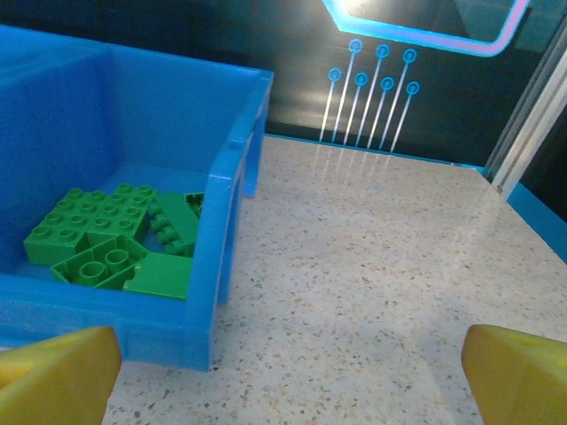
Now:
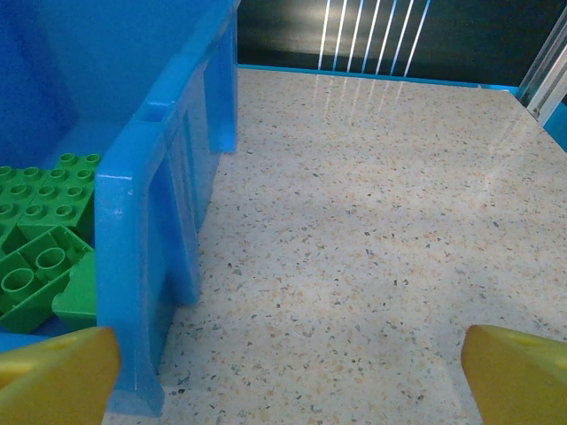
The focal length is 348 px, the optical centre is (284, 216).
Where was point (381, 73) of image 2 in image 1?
[371, 147]
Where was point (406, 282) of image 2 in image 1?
[395, 303]
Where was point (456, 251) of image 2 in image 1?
[435, 283]
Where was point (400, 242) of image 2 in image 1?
[389, 273]
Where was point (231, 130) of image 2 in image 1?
[254, 178]
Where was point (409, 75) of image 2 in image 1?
[395, 151]
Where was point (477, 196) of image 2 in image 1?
[452, 244]
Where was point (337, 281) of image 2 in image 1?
[339, 298]
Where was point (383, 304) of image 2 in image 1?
[377, 317]
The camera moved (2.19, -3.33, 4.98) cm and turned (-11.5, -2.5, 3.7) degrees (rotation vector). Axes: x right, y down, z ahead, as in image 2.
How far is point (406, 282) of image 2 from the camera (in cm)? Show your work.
Same point in image 1: (395, 303)
Lens distortion: small
Without the rotation = (395, 303) rotated by (11.5, 2.5, -3.7) degrees = (412, 225)
Disparity in y = 225 - 282 = -57 px
Pixels from centre = 225 - 216 = 9 px
Depth = (focal length · move down - pixels from centre · move ahead) / disparity = (348 · (-3.33) - 9 · 4.98) / (-57) = (-1158.84 - 44.82) / (-57) = -1203.66 / (-57) = 21.1 cm
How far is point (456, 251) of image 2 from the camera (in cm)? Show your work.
Same point in image 1: (435, 283)
Lens distortion: small
Without the rotation = (435, 283) rotated by (11.5, 2.5, -3.7) degrees = (453, 203)
Disparity in y = 203 - 251 = -48 px
Pixels from centre = 203 - 216 = -13 px
Depth = (focal length · move down - pixels from centre · move ahead) / disparity = (348 · (-3.33) - (-13) · 4.98) / (-48) = (-1158.84 - (-64.74)) / (-48) = -1094.1 / (-48) = 22.8 cm
